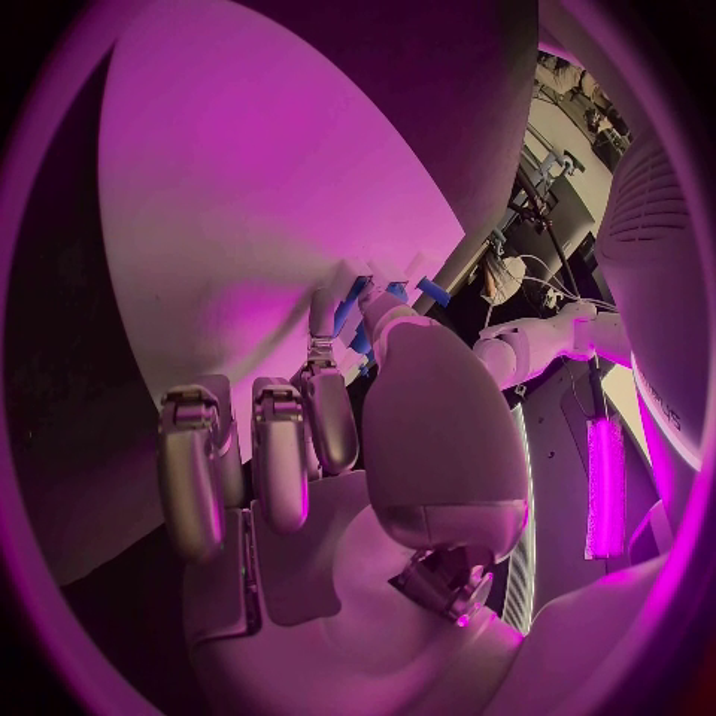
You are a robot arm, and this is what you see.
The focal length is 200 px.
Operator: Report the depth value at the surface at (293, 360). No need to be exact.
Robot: 16 cm
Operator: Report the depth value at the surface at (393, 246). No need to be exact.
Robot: 15 cm
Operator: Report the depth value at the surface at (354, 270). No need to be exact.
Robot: 12 cm
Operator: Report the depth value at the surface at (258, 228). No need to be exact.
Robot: 6 cm
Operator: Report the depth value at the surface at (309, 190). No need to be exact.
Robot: 7 cm
